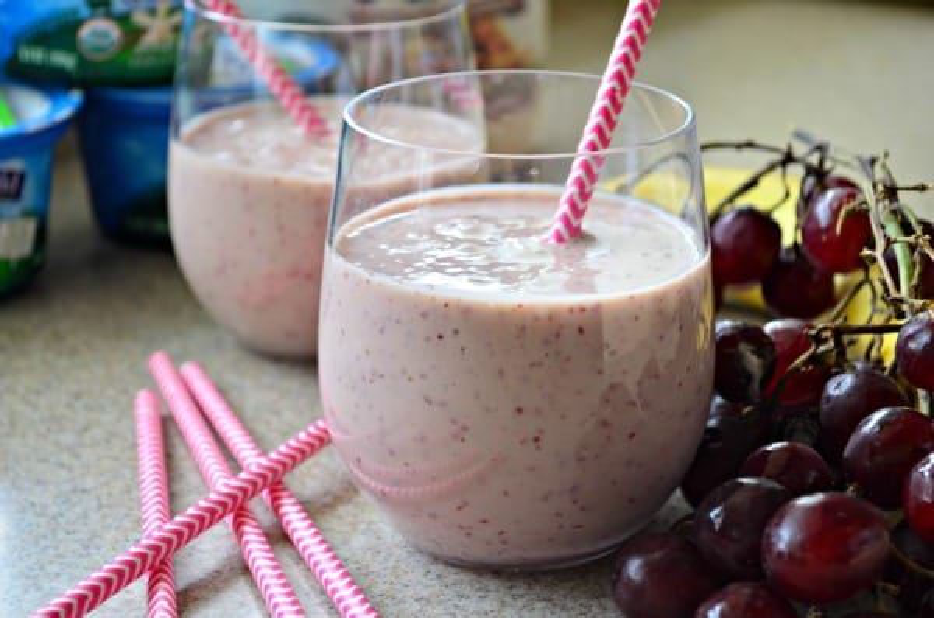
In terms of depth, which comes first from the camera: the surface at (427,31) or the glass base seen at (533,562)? the glass base seen at (533,562)
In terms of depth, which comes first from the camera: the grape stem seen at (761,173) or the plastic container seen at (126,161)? the grape stem
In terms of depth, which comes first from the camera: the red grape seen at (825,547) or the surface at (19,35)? the red grape seen at (825,547)
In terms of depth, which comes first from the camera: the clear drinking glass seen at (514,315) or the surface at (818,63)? the clear drinking glass seen at (514,315)
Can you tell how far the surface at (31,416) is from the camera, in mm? 554 mm
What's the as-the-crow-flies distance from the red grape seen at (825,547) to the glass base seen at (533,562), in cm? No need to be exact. 8 cm
